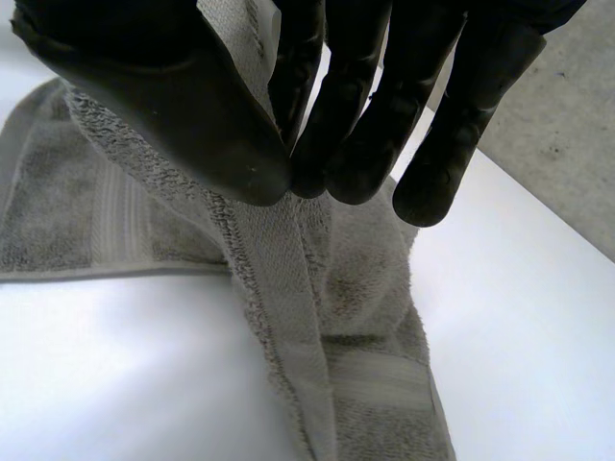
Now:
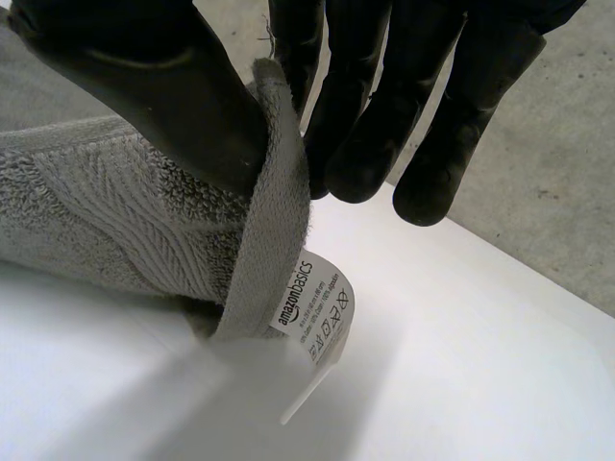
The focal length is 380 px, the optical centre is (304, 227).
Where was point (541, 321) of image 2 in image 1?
out of view
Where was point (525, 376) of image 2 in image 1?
[594, 401]
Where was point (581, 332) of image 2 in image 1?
out of view
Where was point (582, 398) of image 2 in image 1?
out of view
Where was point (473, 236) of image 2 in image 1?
[594, 252]
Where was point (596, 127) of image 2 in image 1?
out of view
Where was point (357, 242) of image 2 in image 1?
[471, 251]
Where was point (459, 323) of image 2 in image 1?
[546, 342]
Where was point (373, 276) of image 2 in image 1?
[478, 287]
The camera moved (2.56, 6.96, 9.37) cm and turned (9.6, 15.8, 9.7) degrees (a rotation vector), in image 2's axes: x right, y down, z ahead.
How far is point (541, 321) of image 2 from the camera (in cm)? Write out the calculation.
In image 1: out of view, so can't triangulate
Estimated depth ≈ 41.8 cm
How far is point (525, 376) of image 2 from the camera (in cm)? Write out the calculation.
In image 1: (594, 401)
Lens distortion: small
With the camera's turn undone = (594, 401) rotated by (-9.6, -15.8, -9.7) degrees = (495, 408)
Shift in y = 408 - 376 = 32 px
Pixels from centre = 408 - 227 = 181 px
Depth = (focal length · move down - pixels from centre · move ahead) / shift = (380 · 6.96 - 181 · 9.37) / 32 = (2644.8 - 1695.97) / 32 = 948.83 / 32 = 29.7 cm
